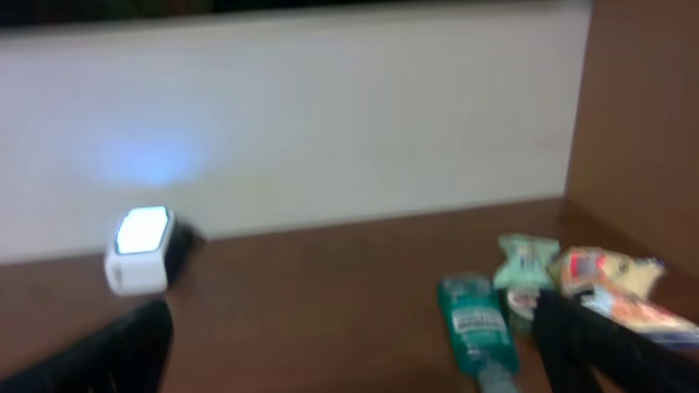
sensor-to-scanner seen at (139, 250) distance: 52.4 centimeters
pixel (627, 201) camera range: 60.0 centimeters
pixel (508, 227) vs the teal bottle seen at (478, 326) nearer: the teal bottle seen at (478, 326)
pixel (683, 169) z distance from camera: 50.5 centimeters
